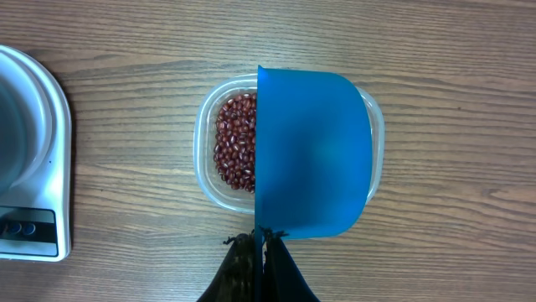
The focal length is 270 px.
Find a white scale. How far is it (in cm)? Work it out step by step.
Location: (34, 201)
Endpoints: (36, 61), (36, 260)
Size in the image = 260 − 61 = 199 px
Real size ≈ 20.9 cm
Distance from the camera = focal length × real size / size in the image = 270 × 20.9 / 199 = 28.4 cm
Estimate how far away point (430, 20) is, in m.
0.29
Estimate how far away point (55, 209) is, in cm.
28.1
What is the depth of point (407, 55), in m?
0.30
